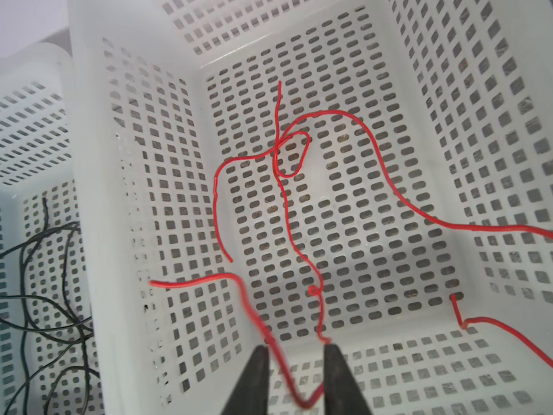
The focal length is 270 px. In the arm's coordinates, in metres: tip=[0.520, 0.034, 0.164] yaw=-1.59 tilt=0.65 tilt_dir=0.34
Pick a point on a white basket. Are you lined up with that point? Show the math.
White basket: at (440, 53)
Spot straight below the gripper: (292, 360)
Offset right in the image: about 0.081 m
Offset up in the image: about 0.157 m
Image right, in the arm's axes = (cos(yaw), sin(yaw)) = (cos(-1.59), sin(-1.59)) = (-0.019, -1.000)
Image up, in the arm's axes = (-sin(yaw), cos(yaw)) = (1.000, -0.019)
Move = offset right * image right + offset up * image up = 0.081 * (-0.019, -1.000) + 0.157 * (1.000, -0.019) = (0.155, -0.084) m
Goal = tip + move = (0.520, 0.034) + (0.155, -0.084) = (0.675, -0.050) m
Distance to move = sqrt(0.155^2 + (-0.084)^2) = 0.176 m
Lined up (within 0.02 m)? 0.176 >= 0.02, so no
